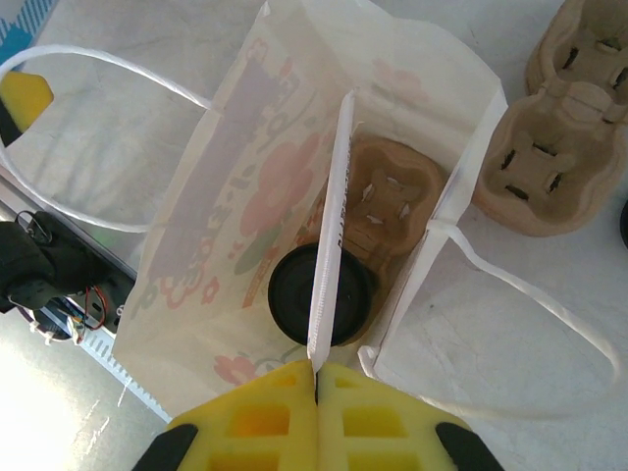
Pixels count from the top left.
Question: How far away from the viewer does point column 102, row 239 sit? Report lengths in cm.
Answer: ~51.0 centimeters

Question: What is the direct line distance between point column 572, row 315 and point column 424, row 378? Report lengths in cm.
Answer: ~16.2 centimeters

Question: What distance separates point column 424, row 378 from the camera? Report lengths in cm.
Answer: ~41.7 centimeters

